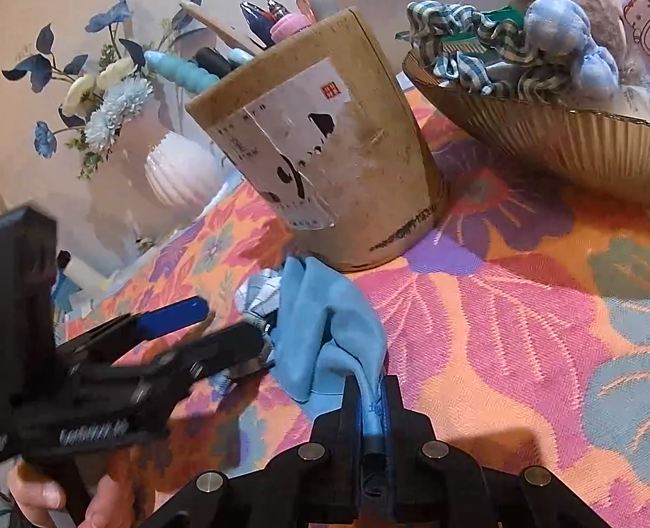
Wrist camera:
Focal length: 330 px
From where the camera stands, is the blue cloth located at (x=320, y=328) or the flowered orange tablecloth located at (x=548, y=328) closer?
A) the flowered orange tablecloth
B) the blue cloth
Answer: A) the flowered orange tablecloth
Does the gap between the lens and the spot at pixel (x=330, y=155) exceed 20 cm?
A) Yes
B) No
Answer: B) No
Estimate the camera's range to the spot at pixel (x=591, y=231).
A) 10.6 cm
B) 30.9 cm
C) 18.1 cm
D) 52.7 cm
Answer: A) 10.6 cm
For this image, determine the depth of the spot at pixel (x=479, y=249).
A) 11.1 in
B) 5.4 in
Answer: B) 5.4 in
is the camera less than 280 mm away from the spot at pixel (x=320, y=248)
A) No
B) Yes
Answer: B) Yes
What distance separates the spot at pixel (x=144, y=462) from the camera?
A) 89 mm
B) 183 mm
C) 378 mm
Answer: B) 183 mm
